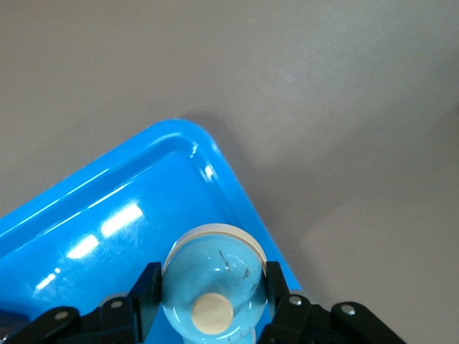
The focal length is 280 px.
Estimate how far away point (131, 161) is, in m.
0.221
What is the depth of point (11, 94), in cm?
24.7
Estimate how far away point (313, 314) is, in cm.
10.8
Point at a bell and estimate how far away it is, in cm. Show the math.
Position in the image: (209, 282)
Edges: (162, 283), (265, 283)
Apparent size = 265 - 162 = 103 px
Physical size ≈ 5.1 cm
Distance = focal length × physical size / apparent size = 280 × 5.1 / 103 = 13.9 cm
